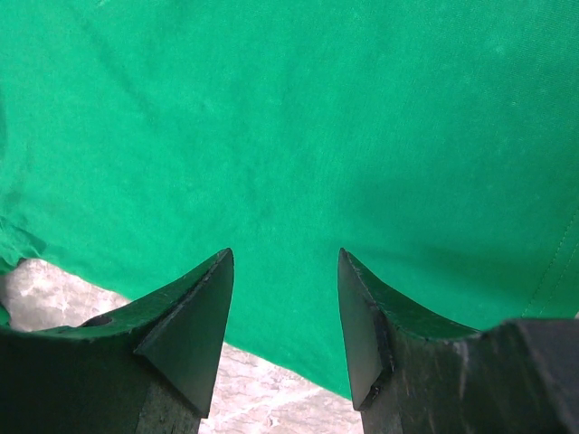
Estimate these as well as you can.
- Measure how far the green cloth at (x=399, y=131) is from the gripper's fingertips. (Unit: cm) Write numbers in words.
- nine centimetres
